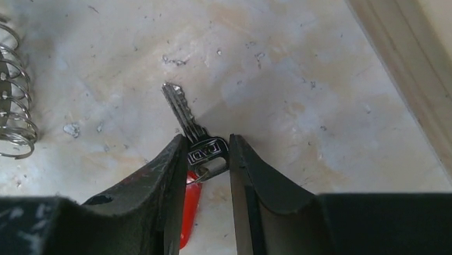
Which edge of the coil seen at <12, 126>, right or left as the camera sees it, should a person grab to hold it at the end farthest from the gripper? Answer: Left
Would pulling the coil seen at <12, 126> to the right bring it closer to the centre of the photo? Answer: Yes
